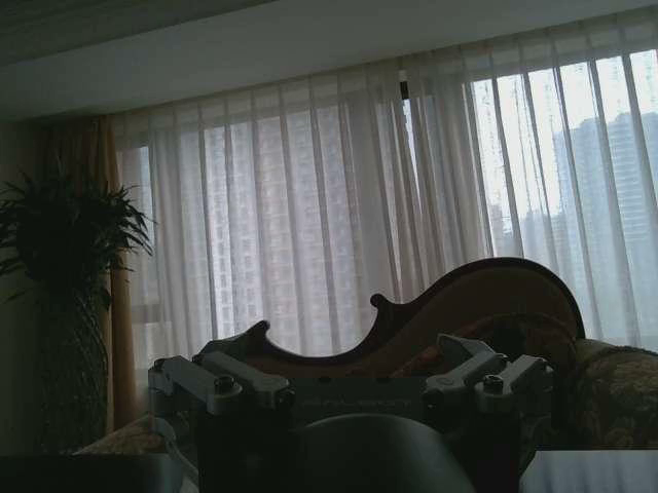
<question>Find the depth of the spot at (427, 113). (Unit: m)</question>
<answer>Approx. 2.370 m</answer>
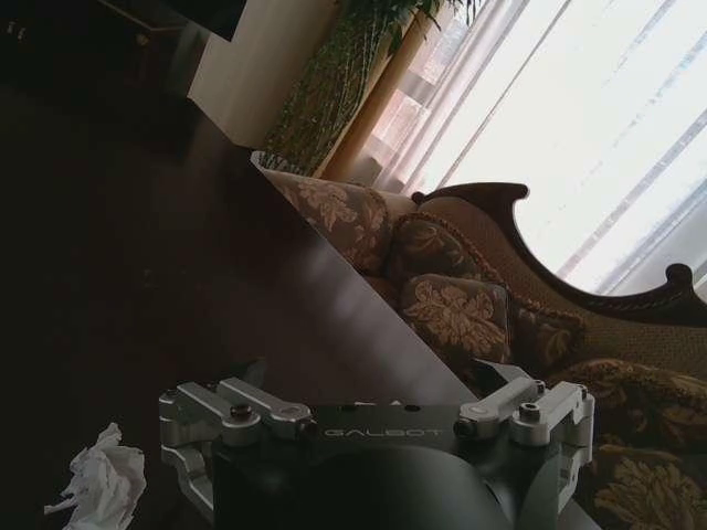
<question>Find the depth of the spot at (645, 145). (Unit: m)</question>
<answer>Approx. 1.763 m</answer>
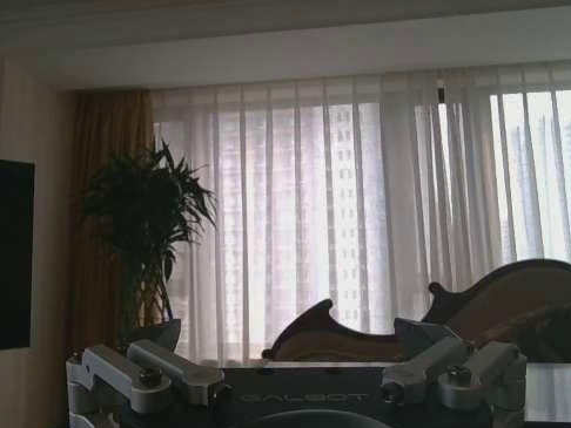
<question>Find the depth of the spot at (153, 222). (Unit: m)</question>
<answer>Approx. 2.288 m</answer>
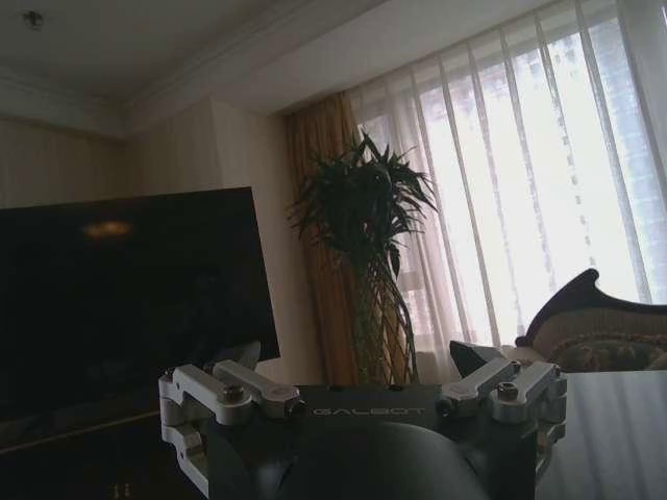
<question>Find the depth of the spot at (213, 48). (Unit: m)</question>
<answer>Approx. 2.250 m</answer>
